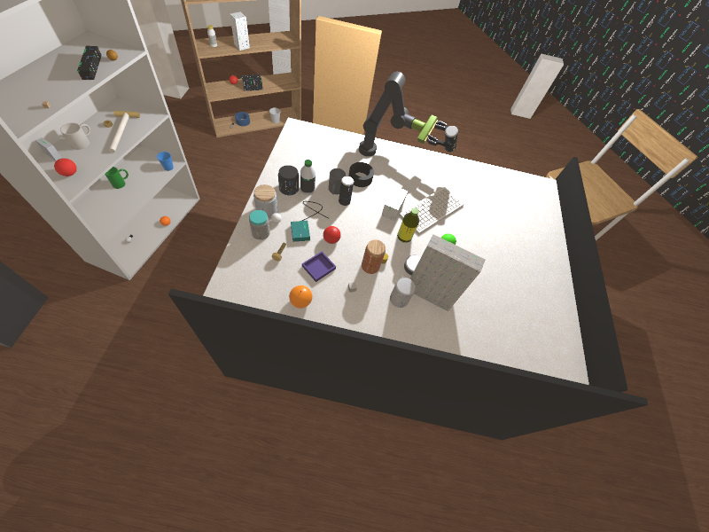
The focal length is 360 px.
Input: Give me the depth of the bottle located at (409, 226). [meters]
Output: 1.44 meters
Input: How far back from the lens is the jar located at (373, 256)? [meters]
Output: 1.32 meters
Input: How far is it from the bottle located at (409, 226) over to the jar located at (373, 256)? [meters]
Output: 0.23 meters
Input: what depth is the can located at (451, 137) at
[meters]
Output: 1.52 meters
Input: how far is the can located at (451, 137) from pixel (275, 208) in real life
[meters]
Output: 0.80 meters
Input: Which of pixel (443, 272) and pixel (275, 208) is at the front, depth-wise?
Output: pixel (443, 272)
